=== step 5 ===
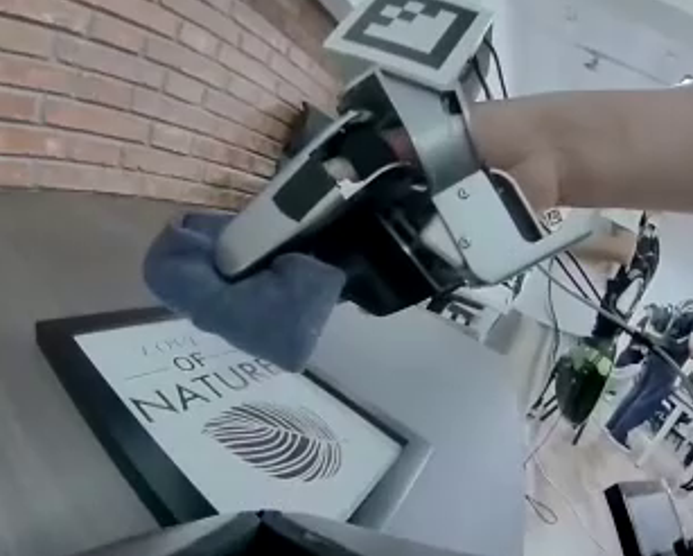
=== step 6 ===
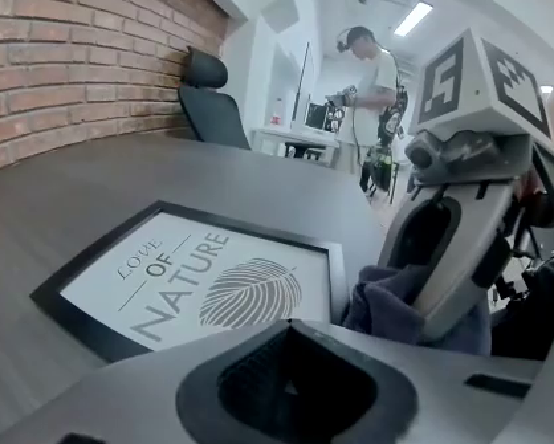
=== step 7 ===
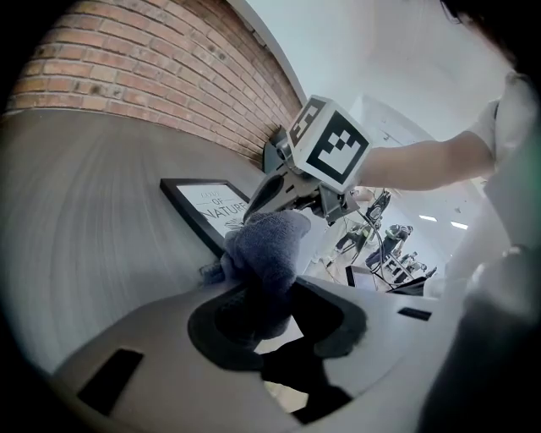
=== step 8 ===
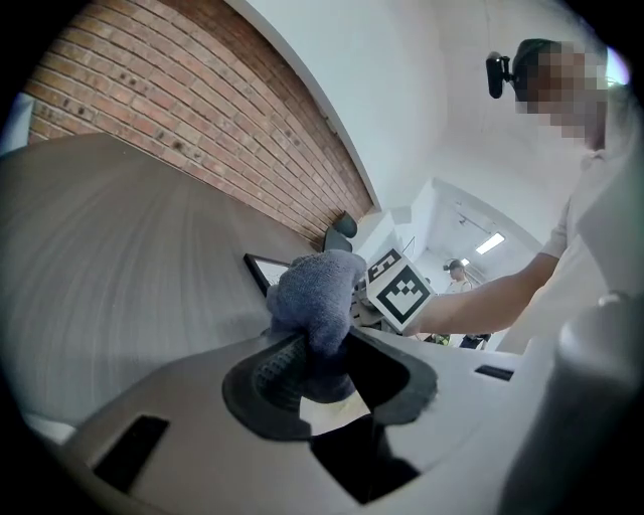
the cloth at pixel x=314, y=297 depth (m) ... 0.089
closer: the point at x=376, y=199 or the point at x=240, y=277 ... point at x=240, y=277
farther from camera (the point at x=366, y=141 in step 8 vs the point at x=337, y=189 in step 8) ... point at x=337, y=189 in step 8
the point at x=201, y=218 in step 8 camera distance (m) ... 0.311
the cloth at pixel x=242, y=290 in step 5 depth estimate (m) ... 0.169
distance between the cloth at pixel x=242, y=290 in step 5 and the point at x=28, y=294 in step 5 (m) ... 0.172
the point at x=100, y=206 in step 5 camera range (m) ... 0.497
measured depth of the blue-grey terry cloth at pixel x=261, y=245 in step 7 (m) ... 0.089
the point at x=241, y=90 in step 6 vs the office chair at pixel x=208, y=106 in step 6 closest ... office chair at pixel x=208, y=106 in step 6
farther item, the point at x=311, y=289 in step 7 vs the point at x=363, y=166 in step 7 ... point at x=363, y=166 in step 7
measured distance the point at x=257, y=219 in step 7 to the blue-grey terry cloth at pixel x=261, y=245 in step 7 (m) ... 0.022
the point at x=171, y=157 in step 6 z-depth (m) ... 0.411
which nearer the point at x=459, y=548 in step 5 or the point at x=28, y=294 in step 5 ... point at x=459, y=548 in step 5
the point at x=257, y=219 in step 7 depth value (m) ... 0.101
